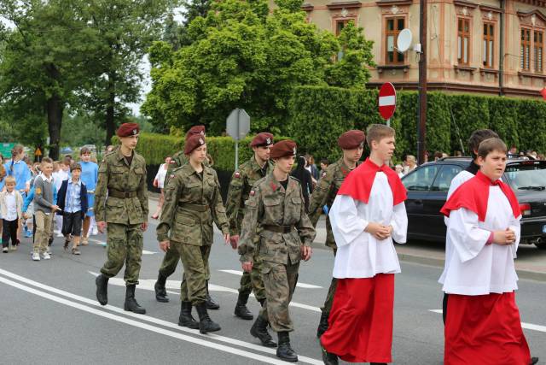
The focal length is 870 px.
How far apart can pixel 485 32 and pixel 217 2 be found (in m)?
12.5

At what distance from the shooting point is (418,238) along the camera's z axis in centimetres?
1514

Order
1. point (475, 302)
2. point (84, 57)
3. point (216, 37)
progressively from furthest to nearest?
1. point (84, 57)
2. point (216, 37)
3. point (475, 302)

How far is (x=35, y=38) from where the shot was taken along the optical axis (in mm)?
57500

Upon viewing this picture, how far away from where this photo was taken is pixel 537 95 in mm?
41531

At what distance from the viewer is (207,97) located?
31.8 meters

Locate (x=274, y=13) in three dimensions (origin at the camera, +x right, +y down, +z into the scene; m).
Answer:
(0.05, -6.67, 34.19)

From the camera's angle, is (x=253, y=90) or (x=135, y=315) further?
(x=253, y=90)

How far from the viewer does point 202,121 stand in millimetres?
33438

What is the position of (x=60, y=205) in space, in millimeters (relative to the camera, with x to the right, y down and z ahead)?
(-3724, 405, 15219)

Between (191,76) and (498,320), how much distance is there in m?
26.7

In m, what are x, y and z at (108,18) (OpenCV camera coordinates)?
(-10.61, -10.58, 55.97)

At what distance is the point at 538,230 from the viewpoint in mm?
13250

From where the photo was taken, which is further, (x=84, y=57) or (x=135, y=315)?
(x=84, y=57)

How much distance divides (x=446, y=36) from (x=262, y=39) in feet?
30.8

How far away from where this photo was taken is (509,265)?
6.19m

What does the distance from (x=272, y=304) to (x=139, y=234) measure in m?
2.94

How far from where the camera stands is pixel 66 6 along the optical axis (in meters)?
55.9

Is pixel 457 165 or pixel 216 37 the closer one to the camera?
pixel 457 165

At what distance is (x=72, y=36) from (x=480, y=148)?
51.3m

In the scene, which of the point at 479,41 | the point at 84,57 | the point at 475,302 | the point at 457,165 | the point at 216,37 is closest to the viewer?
the point at 475,302

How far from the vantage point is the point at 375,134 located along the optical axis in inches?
251

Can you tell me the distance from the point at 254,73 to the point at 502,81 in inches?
558
